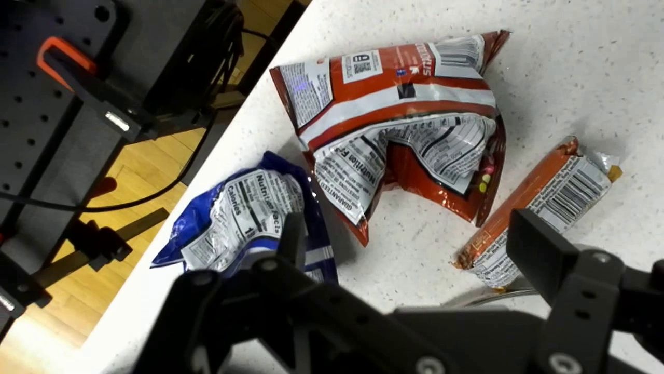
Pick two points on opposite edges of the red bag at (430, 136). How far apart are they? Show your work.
Real size ≈ 12.2 cm
Opposite edges: (306, 157), (502, 125)
Size in the image = √((502 - 306)² + (157 - 125)²) = 199 px
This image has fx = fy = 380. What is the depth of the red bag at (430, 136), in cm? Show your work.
Depth = focal length × real size / size in the image = 380 × 12.2 / 199 = 23.3 cm
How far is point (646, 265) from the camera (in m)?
0.28
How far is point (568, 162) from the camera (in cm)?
24.7
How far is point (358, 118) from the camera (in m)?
0.23
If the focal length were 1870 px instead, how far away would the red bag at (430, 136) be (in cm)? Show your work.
Depth = focal length × real size / size in the image = 1870 × 12.2 / 199 = 114.6 cm
